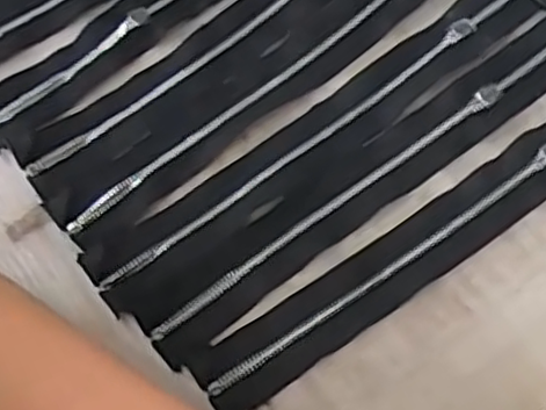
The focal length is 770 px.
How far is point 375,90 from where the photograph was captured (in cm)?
39.4

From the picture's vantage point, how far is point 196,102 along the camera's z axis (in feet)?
1.28

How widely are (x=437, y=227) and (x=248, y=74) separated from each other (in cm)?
12.2

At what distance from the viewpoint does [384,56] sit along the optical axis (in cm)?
40.0

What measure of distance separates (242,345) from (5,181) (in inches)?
5.51

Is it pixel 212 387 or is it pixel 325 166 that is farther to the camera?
pixel 325 166

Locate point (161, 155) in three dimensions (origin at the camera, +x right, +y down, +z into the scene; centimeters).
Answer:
(-5.5, -2.5, 38.1)

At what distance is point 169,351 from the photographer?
0.35 metres

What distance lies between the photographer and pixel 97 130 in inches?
15.22

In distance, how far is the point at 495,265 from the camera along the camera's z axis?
36.7 centimetres

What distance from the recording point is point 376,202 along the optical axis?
377 mm

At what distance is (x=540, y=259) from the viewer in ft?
1.21

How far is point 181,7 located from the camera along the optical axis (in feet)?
1.34

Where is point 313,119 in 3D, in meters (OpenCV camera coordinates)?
(0.021, -0.044, 0.390)

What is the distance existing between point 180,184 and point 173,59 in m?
0.07

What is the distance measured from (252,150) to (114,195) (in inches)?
2.78

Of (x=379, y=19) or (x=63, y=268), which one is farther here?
(x=379, y=19)

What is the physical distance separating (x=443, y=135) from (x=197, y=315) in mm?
148

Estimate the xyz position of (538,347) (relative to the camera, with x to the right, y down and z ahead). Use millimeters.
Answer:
(119, 64, 355)

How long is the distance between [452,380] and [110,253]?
0.538 ft
